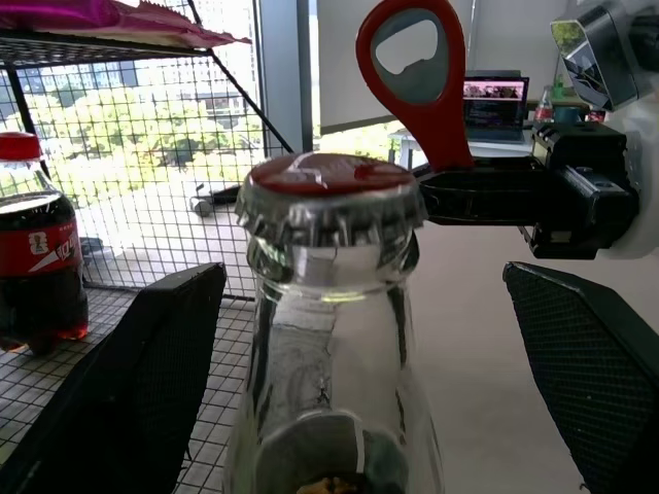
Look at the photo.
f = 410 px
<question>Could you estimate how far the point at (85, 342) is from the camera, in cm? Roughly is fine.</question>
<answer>31 cm</answer>
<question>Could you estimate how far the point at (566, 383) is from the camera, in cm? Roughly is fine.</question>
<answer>7 cm</answer>
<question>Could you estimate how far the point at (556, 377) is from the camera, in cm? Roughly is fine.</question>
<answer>8 cm</answer>
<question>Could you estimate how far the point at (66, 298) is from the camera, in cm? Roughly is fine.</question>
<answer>30 cm</answer>
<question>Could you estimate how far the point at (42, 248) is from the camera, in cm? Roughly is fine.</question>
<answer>27 cm</answer>
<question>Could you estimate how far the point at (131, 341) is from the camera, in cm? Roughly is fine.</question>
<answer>6 cm</answer>
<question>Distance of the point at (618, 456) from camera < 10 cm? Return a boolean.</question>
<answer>true</answer>
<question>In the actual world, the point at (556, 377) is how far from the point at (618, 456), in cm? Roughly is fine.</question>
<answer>2 cm</answer>
